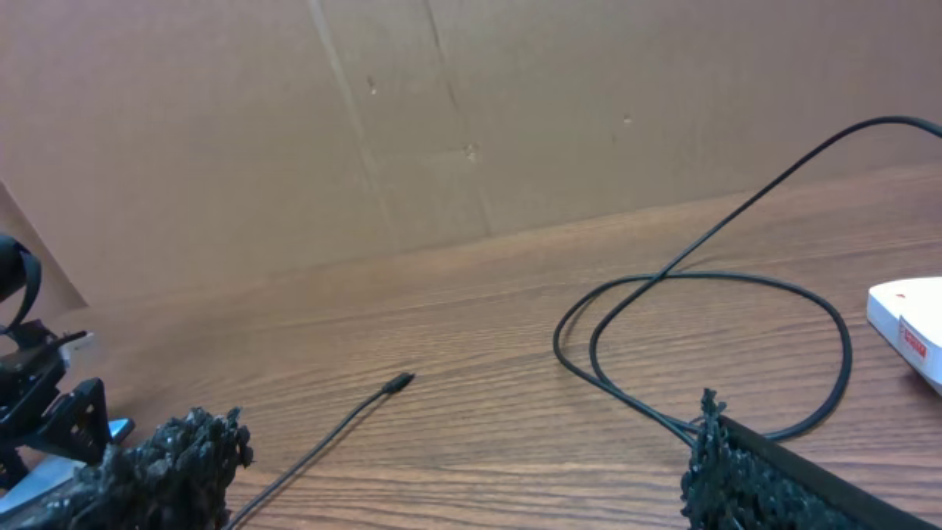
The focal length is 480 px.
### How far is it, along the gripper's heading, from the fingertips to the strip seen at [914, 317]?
Roughly 0.173 metres ahead of the tips.

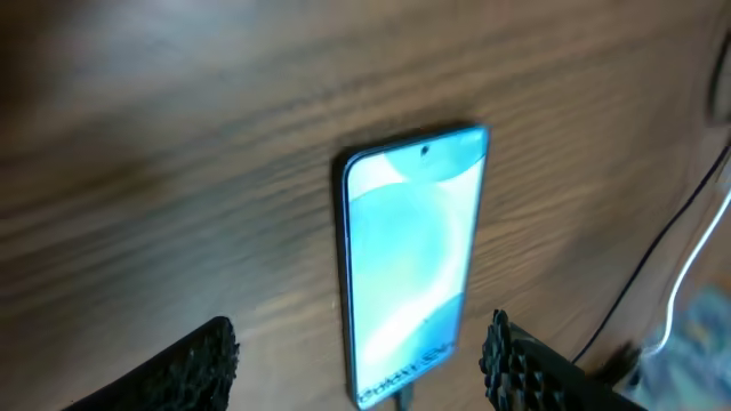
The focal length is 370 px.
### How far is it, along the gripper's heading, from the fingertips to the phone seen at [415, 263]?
Roughly 0.077 metres ahead of the tips.

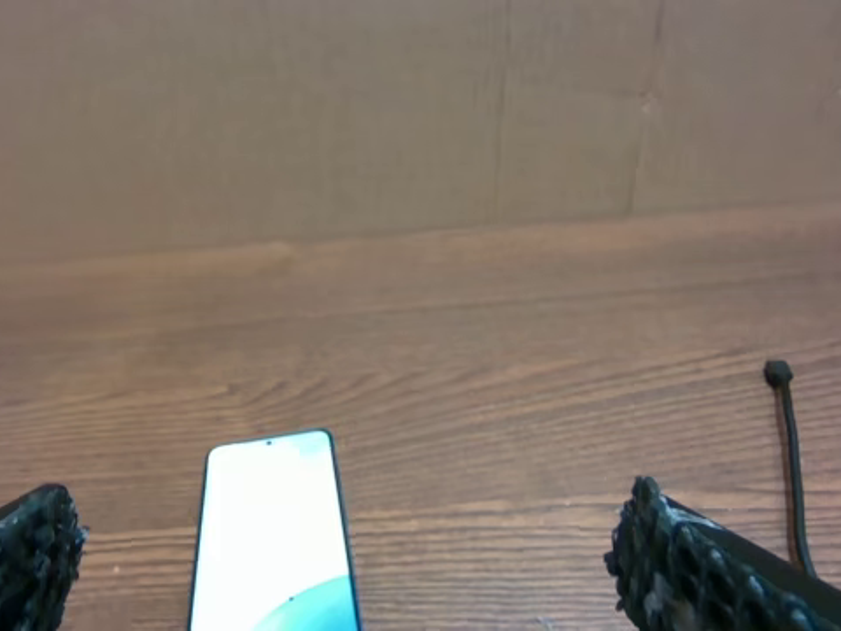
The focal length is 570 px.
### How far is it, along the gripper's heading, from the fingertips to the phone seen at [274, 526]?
Roughly 0.141 metres ahead of the tips.

